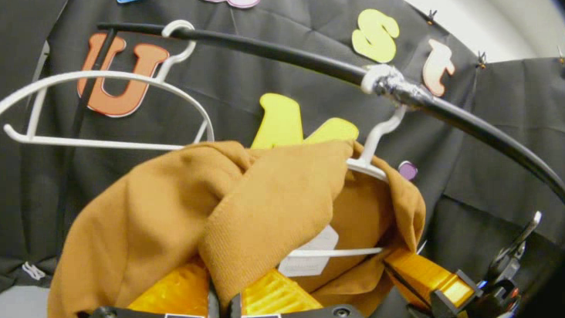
Q: Please tell me the depth of point (219, 67) as seen from the camera.
[A] 634 mm
[B] 313 mm
[C] 220 mm
[D] 445 mm
A: A
Q: Please tell me the depth of point (397, 296) as seen from the camera.
[A] 401 mm
[B] 738 mm
A: B
Q: Please tell me the depth of point (129, 140) as seen from the camera.
[A] 634 mm
[B] 293 mm
A: A
Q: Please tell me the depth of point (185, 2) as seen from the camera.
[A] 569 mm
[B] 951 mm
[C] 340 mm
A: A
Q: Please tell me the depth of point (252, 225) as seen from the camera.
[A] 112 mm
[B] 66 mm
A: A
Q: Please tell me the depth of point (166, 140) as seen from the camera.
[A] 660 mm
[B] 343 mm
A: A
Q: Give the depth of point (312, 113) relative to the camera.
[A] 259 mm
[B] 426 mm
[C] 703 mm
[D] 157 mm
A: C
